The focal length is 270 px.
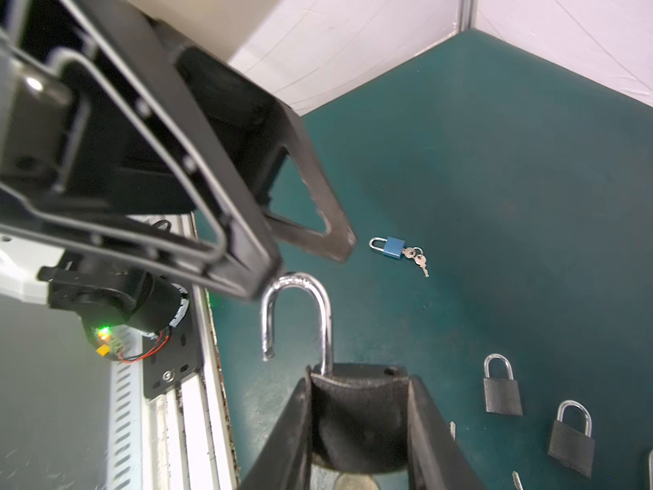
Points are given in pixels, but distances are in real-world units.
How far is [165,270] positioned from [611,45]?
0.667 meters

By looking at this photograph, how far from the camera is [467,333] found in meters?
0.292

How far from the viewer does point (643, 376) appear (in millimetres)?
226

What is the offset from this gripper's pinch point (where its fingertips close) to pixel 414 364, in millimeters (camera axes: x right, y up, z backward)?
(86, -74, -198)

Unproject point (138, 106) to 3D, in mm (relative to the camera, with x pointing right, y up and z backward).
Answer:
(-45, 32, -73)

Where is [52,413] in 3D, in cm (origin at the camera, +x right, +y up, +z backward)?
(-33.7, -19.5, -39.8)

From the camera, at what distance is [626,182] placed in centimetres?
31.7

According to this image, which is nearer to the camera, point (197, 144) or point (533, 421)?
point (197, 144)

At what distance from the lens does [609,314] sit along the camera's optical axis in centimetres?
25.6

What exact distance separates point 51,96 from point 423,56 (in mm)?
698

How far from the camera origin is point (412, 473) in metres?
0.066

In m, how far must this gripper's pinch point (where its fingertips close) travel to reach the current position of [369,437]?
0.013

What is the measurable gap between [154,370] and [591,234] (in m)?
0.564

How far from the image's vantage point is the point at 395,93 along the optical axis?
548 mm

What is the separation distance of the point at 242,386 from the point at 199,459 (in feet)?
0.239

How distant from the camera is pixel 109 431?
0.361m

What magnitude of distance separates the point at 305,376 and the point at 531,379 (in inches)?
10.93

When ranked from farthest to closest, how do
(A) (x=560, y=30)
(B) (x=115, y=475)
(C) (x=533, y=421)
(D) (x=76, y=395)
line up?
(A) (x=560, y=30), (D) (x=76, y=395), (B) (x=115, y=475), (C) (x=533, y=421)

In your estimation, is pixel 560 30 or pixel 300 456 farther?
pixel 560 30

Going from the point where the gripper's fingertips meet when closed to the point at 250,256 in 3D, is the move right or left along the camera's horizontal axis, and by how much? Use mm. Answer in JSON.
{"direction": "left", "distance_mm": 30}

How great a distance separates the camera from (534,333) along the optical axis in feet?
0.889

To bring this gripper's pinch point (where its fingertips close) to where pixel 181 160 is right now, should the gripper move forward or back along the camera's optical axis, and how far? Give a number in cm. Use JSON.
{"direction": "back", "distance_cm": 1.9}

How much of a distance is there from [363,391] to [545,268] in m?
0.328

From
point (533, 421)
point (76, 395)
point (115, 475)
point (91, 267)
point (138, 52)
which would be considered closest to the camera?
point (138, 52)

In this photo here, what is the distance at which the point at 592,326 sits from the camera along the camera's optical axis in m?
0.257

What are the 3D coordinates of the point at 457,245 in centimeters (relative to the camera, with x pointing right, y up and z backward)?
(17.5, -0.1, -34.5)

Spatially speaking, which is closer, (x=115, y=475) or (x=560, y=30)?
(x=115, y=475)
